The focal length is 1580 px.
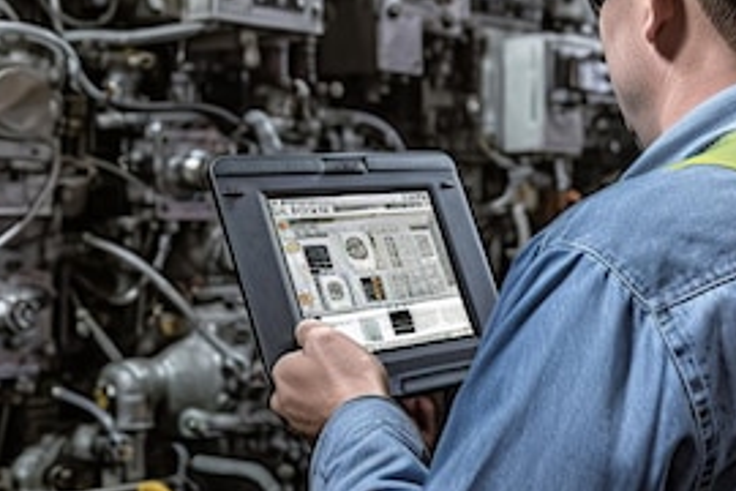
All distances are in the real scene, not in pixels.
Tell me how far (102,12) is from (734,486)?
2.62 meters

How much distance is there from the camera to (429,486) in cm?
112

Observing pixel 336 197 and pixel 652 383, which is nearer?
pixel 652 383

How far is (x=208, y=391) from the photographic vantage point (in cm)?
323

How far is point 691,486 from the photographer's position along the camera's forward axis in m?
1.07

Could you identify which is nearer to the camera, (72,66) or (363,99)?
(72,66)

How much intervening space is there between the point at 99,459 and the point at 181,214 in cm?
51

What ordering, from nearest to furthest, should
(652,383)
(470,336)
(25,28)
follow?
(652,383) < (470,336) < (25,28)

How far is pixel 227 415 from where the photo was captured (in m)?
3.24

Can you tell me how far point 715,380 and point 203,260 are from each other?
240 centimetres

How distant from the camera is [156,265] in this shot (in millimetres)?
3295

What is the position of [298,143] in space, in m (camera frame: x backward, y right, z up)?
(-3.57, -0.16, 0.23)

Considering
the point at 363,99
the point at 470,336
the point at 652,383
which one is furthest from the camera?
the point at 363,99

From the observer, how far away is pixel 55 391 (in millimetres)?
3238

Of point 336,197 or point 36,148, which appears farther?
point 36,148

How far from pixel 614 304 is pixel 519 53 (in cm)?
315

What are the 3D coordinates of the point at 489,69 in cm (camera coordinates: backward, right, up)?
(-419, 32, 47)

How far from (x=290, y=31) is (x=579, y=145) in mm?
1218

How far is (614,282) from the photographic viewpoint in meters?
1.08

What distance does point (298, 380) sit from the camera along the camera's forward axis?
1433 mm

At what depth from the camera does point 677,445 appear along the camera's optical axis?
1.05 metres

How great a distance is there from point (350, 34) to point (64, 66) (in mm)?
878

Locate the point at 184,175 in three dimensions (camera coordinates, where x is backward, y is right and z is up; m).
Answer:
(-3.25, -0.37, 0.14)
